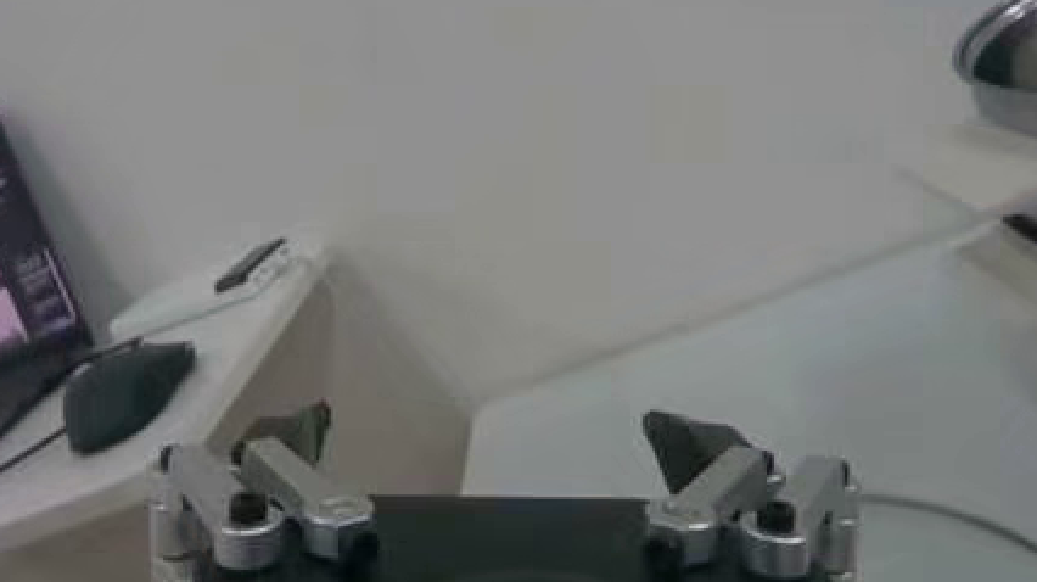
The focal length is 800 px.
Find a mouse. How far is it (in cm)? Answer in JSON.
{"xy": [122, 388], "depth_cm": 49.1}
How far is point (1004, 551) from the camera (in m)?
0.39
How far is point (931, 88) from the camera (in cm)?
63.7
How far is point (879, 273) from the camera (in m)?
0.65
